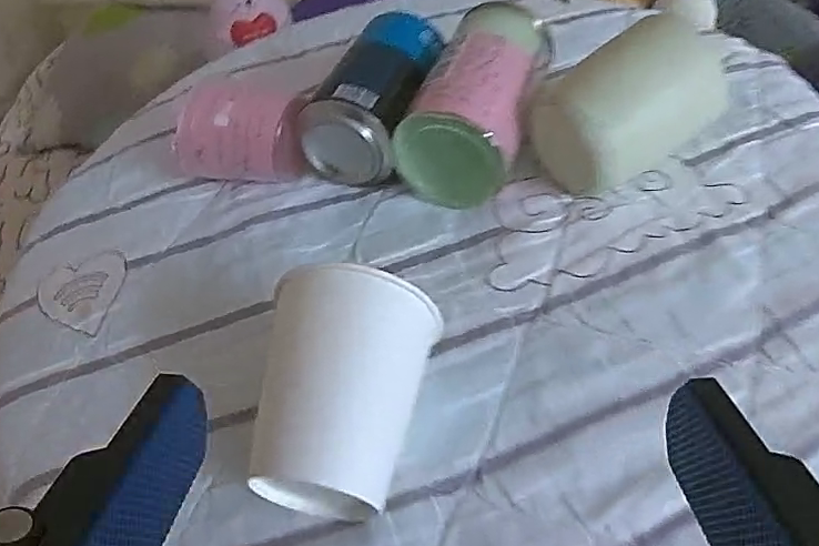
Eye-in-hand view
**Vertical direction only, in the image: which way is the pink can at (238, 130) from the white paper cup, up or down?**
up

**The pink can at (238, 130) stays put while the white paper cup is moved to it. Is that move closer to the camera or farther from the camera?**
farther

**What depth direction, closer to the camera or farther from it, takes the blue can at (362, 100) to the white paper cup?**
closer

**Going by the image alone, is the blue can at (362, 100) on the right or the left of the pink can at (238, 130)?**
right

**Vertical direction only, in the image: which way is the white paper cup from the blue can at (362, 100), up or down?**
down

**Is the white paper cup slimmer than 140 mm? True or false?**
True.

